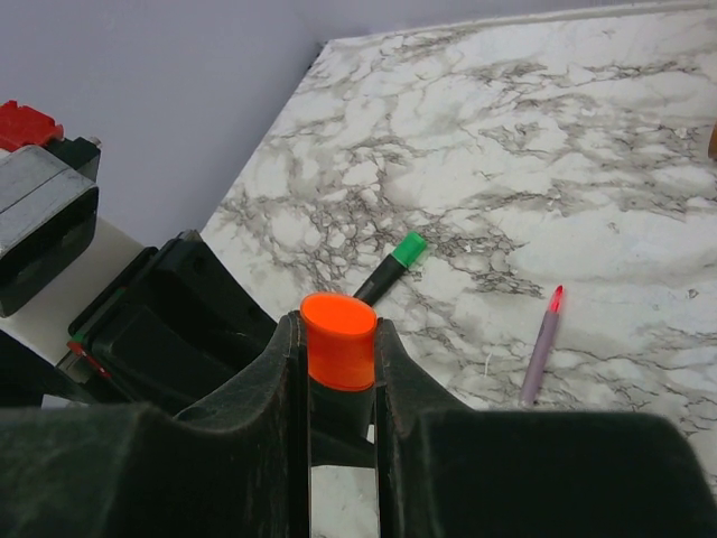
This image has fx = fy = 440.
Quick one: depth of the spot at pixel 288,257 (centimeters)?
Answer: 57.8 centimeters
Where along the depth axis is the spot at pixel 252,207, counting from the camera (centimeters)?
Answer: 67.7 centimeters
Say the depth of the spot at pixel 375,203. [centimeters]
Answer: 53.7 centimeters
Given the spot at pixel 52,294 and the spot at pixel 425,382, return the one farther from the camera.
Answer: the spot at pixel 52,294
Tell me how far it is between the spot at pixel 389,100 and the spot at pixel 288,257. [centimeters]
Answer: 26.2 centimeters
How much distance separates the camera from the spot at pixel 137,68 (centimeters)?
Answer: 64.2 centimeters
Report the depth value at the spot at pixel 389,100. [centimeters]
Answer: 61.6 centimeters
